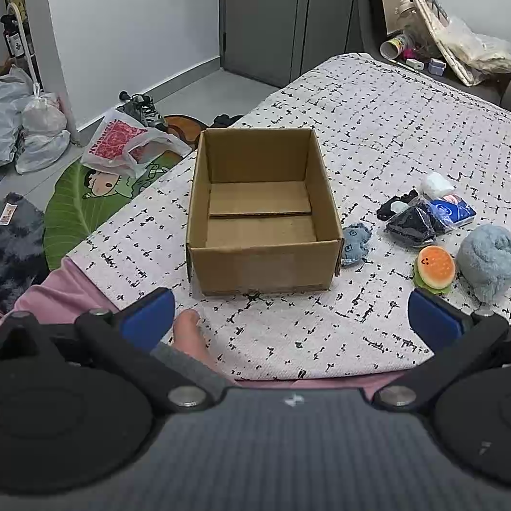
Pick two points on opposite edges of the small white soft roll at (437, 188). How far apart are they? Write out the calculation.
Real span: about 4.5 cm
Edge pixels: (422, 178), (447, 195)
Apparent span = sqrt((447 - 422)^2 + (195 - 178)^2) = 30 px
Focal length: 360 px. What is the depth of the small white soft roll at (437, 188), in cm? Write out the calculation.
Depth = focal length * real span / apparent span = 360 * 4.5 / 30 = 54.0 cm
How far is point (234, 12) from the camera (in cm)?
159.8
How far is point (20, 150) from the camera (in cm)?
111.5
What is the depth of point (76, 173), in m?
1.14
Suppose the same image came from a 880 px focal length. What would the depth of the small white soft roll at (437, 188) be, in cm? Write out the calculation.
Depth = focal length * real span / apparent span = 880 * 4.5 / 30 = 132.0 cm
